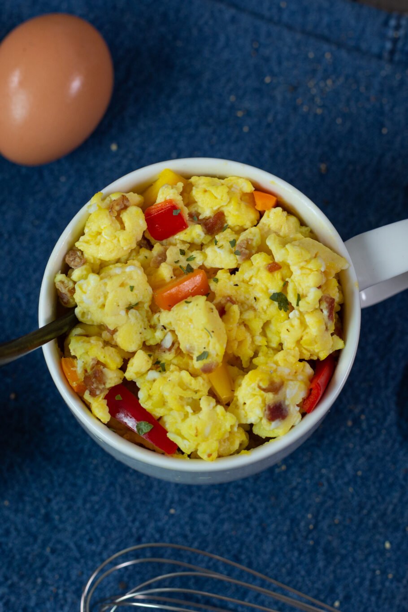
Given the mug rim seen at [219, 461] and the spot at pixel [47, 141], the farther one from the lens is the spot at pixel [47, 141].
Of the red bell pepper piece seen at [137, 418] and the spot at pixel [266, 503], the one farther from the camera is the spot at pixel [266, 503].
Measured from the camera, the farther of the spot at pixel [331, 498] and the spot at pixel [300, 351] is the spot at pixel [331, 498].
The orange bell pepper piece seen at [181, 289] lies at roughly 314mm from the camera.
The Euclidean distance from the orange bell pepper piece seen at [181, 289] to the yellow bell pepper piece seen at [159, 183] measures 40mm.
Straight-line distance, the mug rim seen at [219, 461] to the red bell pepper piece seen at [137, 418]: 29mm.
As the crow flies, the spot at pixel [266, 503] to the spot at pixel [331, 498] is 25mm.
